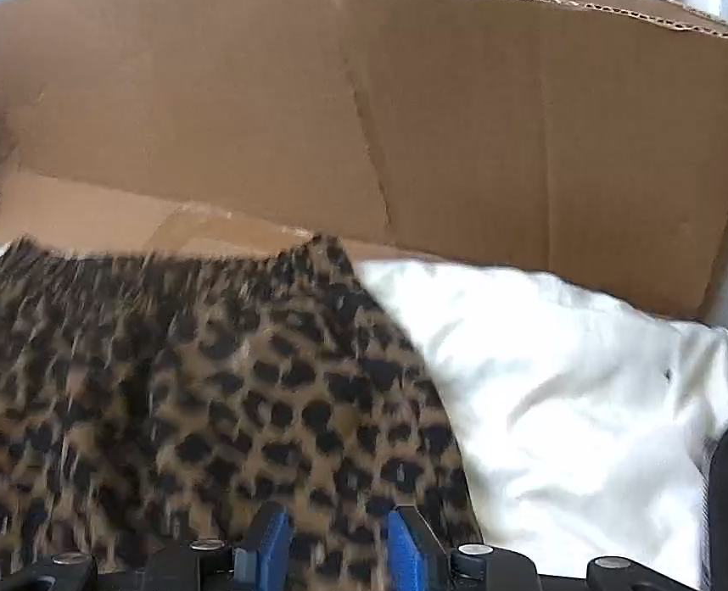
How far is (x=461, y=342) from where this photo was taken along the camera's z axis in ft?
1.120

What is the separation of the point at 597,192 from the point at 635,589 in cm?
29.5

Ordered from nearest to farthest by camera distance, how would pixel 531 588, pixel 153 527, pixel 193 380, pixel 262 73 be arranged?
1. pixel 531 588
2. pixel 153 527
3. pixel 193 380
4. pixel 262 73

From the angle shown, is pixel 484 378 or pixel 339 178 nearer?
pixel 484 378

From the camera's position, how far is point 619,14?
0.819ft

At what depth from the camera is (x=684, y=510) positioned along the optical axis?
0.861 ft

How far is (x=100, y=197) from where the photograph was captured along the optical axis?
2.004ft

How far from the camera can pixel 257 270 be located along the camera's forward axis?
1.278 feet

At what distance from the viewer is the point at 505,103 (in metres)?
0.328

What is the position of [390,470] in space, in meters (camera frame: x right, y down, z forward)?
(0.013, 0.083, 0.293)

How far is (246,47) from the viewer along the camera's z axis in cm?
41.8

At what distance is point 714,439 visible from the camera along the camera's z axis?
286 mm

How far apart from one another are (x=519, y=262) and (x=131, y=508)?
0.282 metres

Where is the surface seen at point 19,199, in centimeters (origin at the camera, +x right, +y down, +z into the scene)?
(-39.3, -12.0, 64.4)

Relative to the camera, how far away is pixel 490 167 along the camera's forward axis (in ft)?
1.209

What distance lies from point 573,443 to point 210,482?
0.586 feet

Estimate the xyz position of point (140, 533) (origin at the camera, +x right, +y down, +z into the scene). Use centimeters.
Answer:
(-10.8, 11.2, 27.3)

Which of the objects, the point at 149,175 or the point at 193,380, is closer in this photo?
the point at 193,380

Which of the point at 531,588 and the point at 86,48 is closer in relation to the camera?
the point at 531,588

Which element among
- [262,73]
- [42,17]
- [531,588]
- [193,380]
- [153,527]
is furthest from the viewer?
[42,17]

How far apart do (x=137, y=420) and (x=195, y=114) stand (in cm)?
27.4

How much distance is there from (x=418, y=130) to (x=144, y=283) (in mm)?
195

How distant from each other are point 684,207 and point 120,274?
1.134 feet
